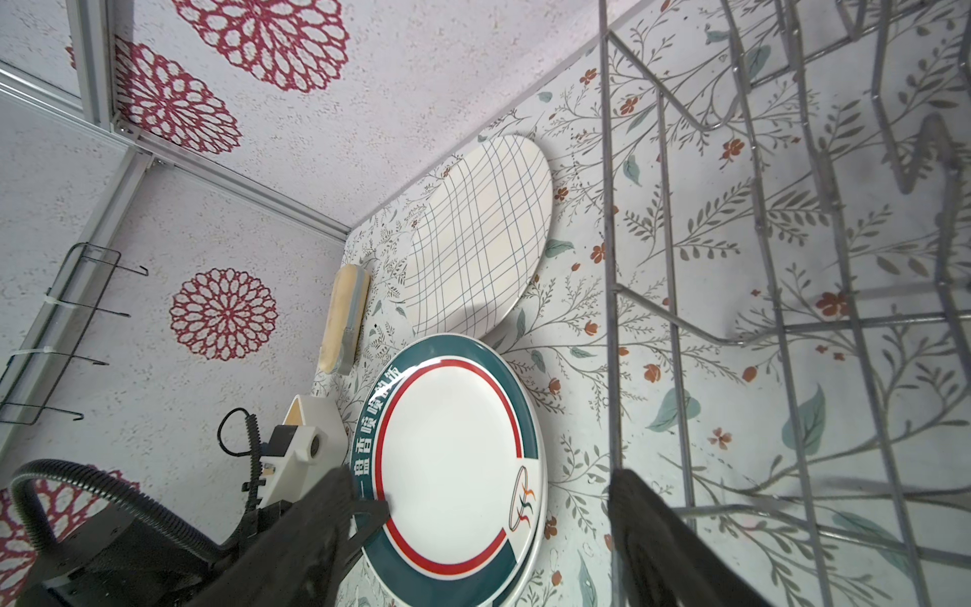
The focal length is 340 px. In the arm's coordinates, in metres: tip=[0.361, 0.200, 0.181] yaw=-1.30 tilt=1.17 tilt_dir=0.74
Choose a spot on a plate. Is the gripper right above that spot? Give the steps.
Plate: pixel (480, 232)
Where the gripper would land: (697, 495)
Offset right in the picture ≈ -0.167 m
Offset up in the picture ≈ 0.263 m
Picture right, in the arm's axes = (cos(yaw), sin(yaw)) = (cos(-1.30), sin(-1.30)) = (0.267, -0.964)
Picture up, in the arm's axes = (-sin(yaw), cos(yaw)) = (0.964, 0.267)
Move = offset right × picture right + offset up × picture up = -0.167 × (0.267, -0.964) + 0.263 × (0.964, 0.267) = (0.209, 0.231) m
New position = tip + move = (0.361, 0.200) + (0.209, 0.231) = (0.570, 0.431) m
Distance to move = √(0.209² + 0.231²) = 0.312 m
Lined up (within 0.02 m)? 0.312 ≥ 0.02, so no
